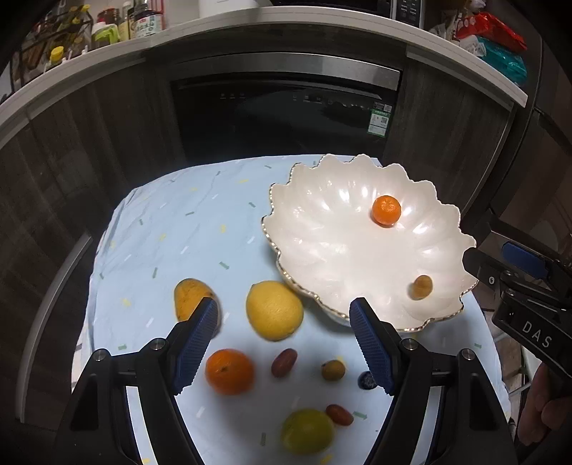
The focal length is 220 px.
- Let me check the distance from the small brownish fruit at (333,370) to the red grape at (339,415). (in cm) Return JSON.
- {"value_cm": 4.7}
- What's the camera's distance to the greenish-yellow fruit at (307,430)? (in cm) Return JSON.
- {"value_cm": 12.5}
- distance camera the orange at (230,371)
(in cm) Return JSON.
- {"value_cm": 16.5}
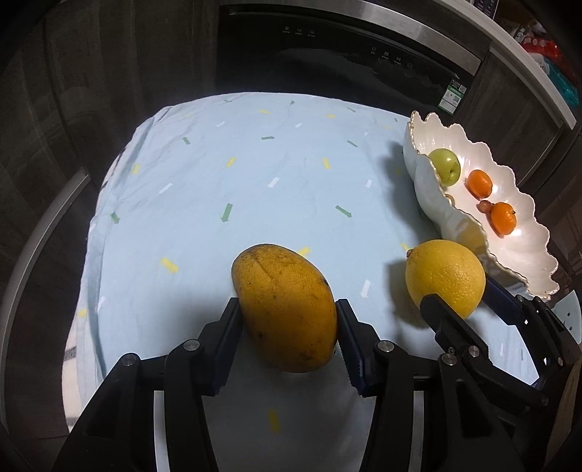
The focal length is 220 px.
- Let me check the distance from the yellow-orange mango at (286,307) to the light blue cloth at (255,174). (in cm) Return JSON.
- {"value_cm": 13.5}
- What's the camera's distance to the yellow-orange mango at (286,307)? (in cm) Return JSON.
- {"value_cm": 9.6}
- distance camera pixel (245,118)
(in cm) Return JSON.
- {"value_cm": 24.1}
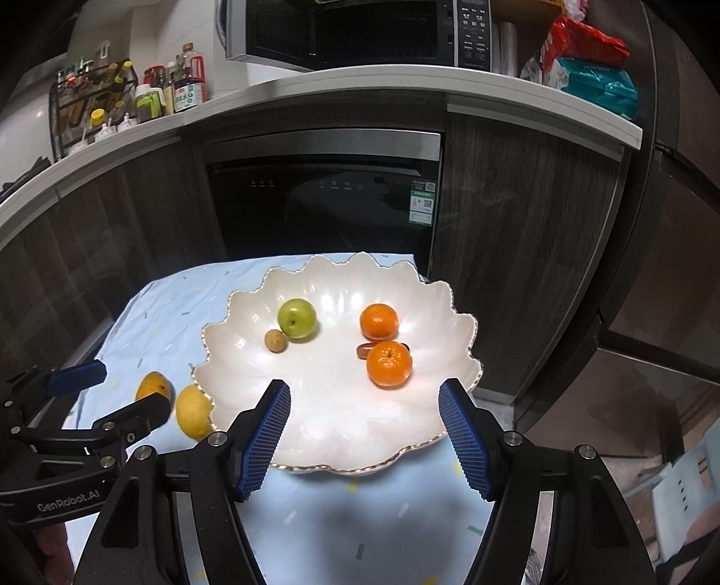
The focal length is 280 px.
- Let me check the distance from pixel (380,123) to the green apple at (296,318). (in cm) Return JSON.
- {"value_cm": 35.5}
- What's the camera's distance to the small tan round fruit at (274,341)? (in cm) Return JSON.
- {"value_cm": 31.1}
- distance camera pixel (257,95)
(in cm) Return JSON.
- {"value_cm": 39.0}
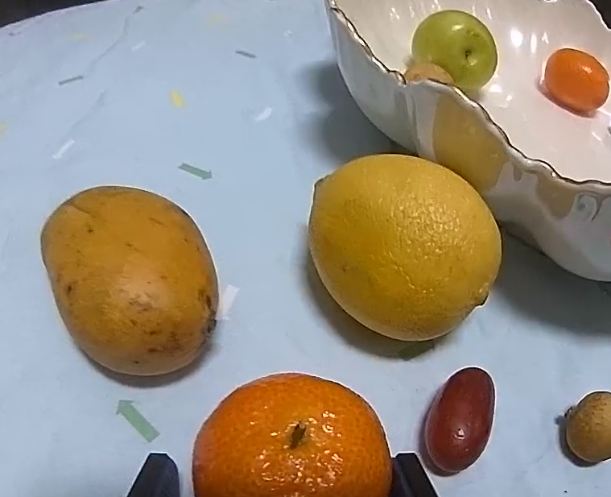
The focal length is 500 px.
- Let me check the distance from the orange mandarin at (291,468) to the small tan longan at (597,428). (in cm) Return JSON.
- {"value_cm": 9.9}
- What's the camera's distance to the orange mandarin at (291,468)? (in cm) Return JSON.
- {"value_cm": 9.0}
- distance camera the green apple at (454,47)
(in cm) Return JSON.
- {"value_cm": 23.9}
